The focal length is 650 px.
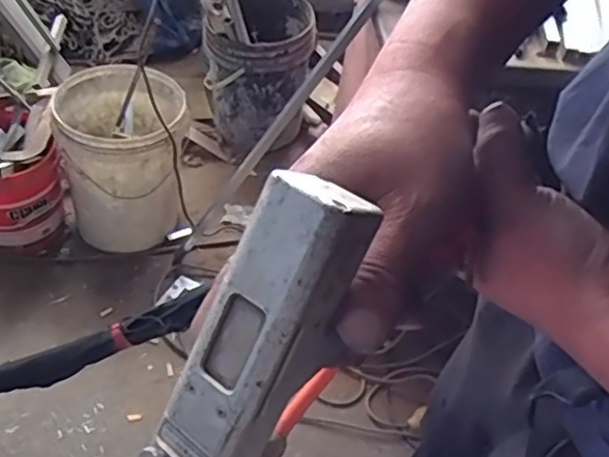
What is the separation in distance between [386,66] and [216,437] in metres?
0.17

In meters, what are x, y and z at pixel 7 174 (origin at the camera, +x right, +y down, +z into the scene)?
(-0.638, -0.117, 1.342)

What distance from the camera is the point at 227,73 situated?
172.9 cm

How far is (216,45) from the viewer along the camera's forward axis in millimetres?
1665

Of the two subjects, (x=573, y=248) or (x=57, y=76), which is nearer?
(x=573, y=248)

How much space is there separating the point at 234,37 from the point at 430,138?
1457 millimetres

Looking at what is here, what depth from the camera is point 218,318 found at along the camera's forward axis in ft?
0.76

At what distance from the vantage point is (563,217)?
30.9 cm

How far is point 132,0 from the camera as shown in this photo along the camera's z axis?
7.299ft

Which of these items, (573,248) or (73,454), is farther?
(73,454)

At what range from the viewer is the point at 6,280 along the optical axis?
1.46 metres

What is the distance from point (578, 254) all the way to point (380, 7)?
0.91 metres

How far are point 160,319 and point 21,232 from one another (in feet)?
3.13

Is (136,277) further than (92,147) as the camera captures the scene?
Yes

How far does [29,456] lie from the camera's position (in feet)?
3.86

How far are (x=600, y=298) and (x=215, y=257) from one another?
138.2 cm

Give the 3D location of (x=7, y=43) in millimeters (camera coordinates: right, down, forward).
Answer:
(-893, -560, 1886)

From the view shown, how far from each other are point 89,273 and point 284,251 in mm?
1392

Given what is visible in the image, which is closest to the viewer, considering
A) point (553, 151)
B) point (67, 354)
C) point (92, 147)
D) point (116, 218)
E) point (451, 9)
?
point (451, 9)

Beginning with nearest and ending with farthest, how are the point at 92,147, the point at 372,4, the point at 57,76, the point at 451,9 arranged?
the point at 451,9
the point at 372,4
the point at 92,147
the point at 57,76

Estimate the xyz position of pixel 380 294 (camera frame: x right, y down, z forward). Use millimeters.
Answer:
(28, 25, 248)

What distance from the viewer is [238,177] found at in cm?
138.5

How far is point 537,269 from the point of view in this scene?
0.30 metres
